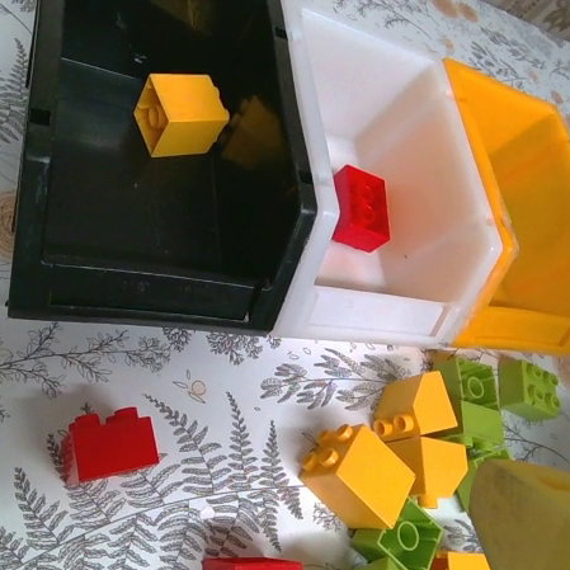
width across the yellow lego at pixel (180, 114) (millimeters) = 56
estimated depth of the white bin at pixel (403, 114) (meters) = 0.33
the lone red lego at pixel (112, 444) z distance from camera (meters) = 0.19
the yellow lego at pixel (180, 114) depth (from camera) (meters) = 0.26
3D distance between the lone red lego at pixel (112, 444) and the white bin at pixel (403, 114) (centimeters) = 28
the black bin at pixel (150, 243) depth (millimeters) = 263
